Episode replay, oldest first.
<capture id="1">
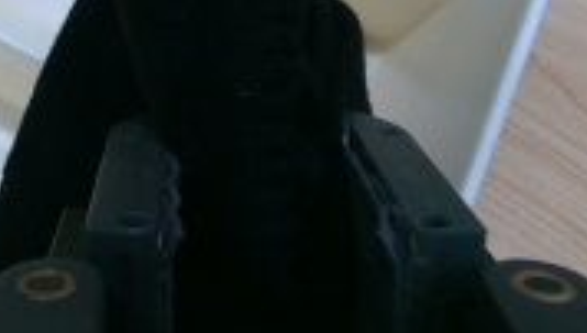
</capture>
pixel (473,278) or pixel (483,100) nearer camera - pixel (473,278)
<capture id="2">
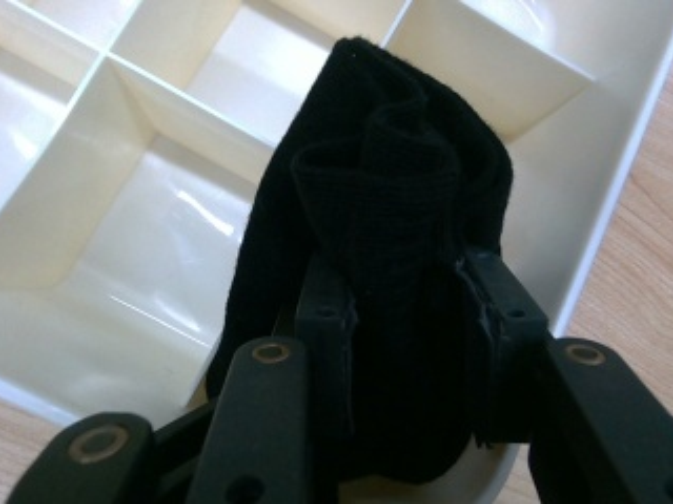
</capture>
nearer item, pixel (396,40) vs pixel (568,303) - pixel (568,303)
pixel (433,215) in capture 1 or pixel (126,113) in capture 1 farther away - pixel (126,113) in capture 1
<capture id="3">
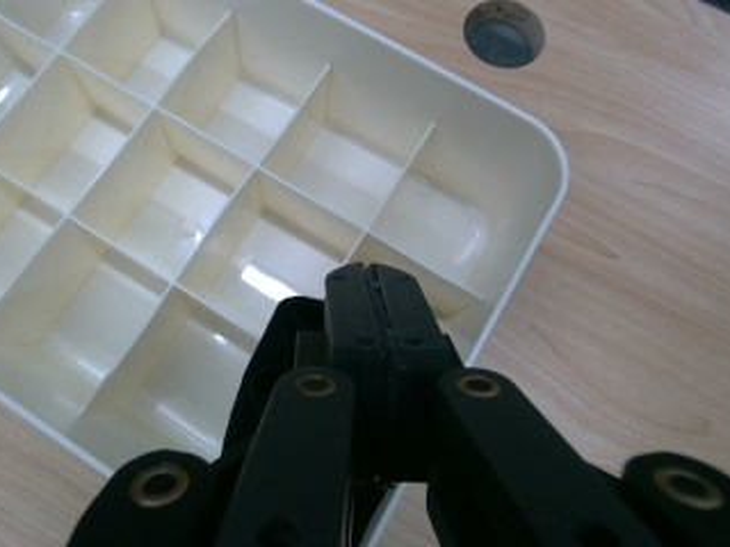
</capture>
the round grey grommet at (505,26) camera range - 0.315m
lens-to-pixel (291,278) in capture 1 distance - 0.091m
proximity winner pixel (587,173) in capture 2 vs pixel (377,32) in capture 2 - pixel (587,173) in capture 2
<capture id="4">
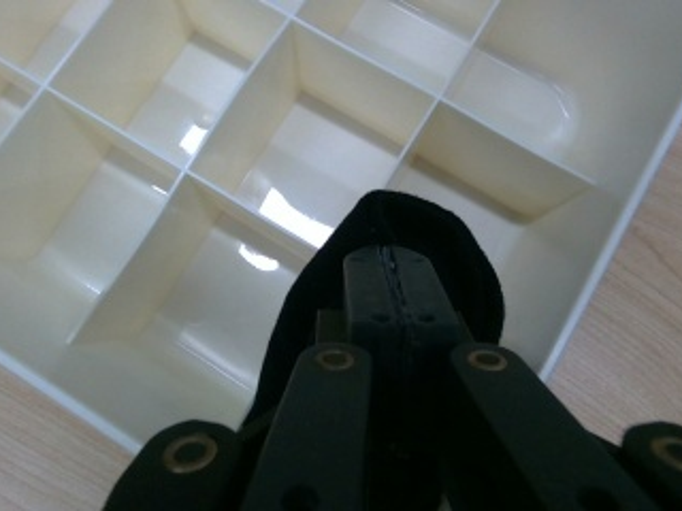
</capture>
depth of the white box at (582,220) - 0.143m
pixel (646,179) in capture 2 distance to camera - 0.179m
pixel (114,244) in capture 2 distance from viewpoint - 0.153m
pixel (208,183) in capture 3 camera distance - 0.263m
